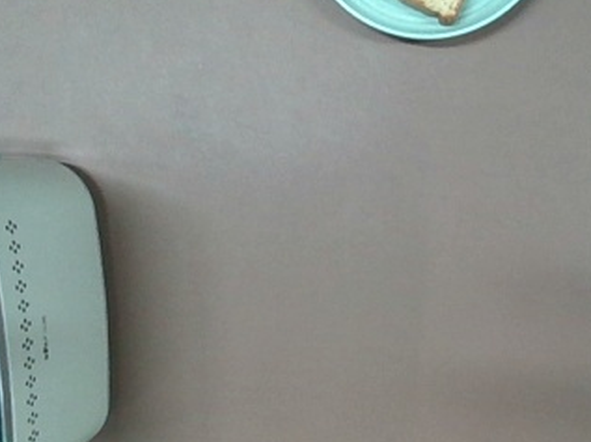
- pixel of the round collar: not found
